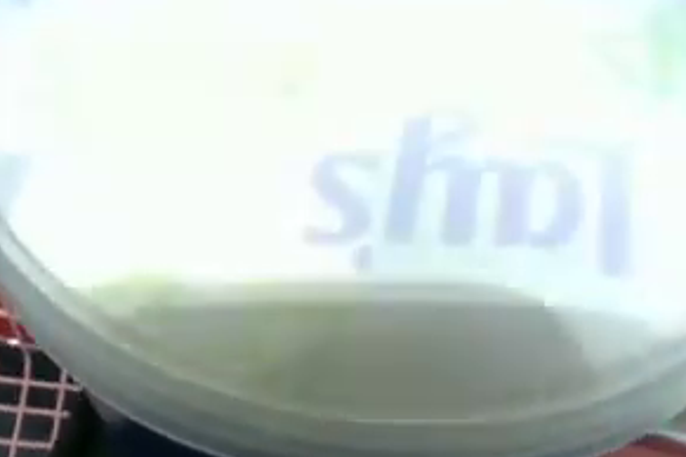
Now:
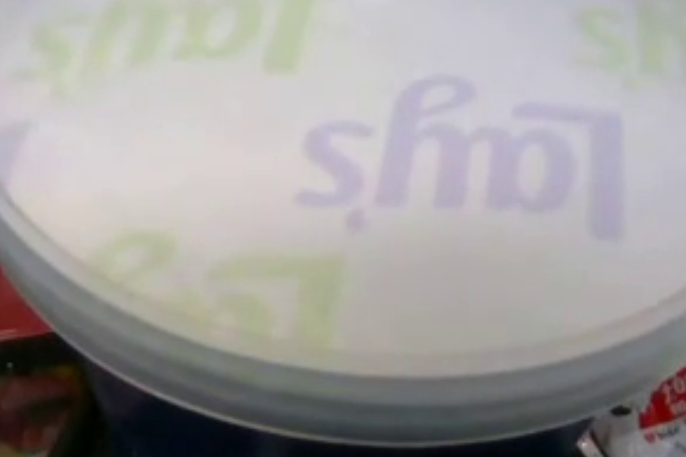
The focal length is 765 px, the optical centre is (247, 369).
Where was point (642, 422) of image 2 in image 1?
out of view
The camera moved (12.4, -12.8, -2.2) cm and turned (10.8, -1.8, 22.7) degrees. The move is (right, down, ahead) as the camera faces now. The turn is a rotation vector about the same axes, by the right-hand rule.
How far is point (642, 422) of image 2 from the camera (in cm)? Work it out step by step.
Same point in image 1: out of view, so can't triangulate
Depth ≈ 70.0 cm
